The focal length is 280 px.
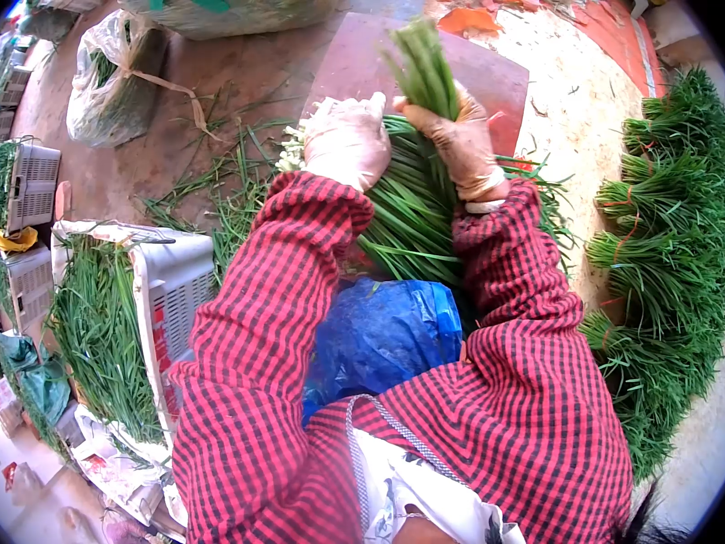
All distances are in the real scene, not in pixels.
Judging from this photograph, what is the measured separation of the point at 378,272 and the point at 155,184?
0.839 meters

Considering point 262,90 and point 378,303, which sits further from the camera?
point 262,90

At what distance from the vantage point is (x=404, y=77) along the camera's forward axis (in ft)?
0.713

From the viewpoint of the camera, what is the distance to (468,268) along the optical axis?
0.989 feet

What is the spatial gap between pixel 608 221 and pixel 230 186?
3.813 feet

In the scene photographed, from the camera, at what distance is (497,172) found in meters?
0.245

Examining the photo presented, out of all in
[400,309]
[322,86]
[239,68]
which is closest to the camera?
[400,309]

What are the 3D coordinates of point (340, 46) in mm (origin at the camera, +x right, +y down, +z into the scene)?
(-29, -356, 331)

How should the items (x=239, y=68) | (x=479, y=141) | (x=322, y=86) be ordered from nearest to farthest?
(x=479, y=141) < (x=322, y=86) < (x=239, y=68)

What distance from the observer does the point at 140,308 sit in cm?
39.6

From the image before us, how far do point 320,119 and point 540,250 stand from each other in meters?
0.278

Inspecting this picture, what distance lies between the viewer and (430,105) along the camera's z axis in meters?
0.235

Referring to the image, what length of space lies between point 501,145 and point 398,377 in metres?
0.360

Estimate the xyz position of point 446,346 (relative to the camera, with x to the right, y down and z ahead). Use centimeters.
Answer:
(9.4, 8.2, 29.1)

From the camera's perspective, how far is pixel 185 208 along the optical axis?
722 millimetres

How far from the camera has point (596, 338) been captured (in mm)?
604

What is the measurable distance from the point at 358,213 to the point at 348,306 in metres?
0.111

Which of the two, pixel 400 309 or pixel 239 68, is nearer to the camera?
pixel 400 309

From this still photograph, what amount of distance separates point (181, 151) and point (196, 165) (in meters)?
0.093

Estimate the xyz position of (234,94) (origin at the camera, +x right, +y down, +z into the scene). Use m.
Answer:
(-0.377, -0.537, 0.647)

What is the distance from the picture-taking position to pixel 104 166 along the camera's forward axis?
667 mm

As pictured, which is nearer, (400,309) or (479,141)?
(479,141)

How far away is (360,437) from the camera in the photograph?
0.244 metres
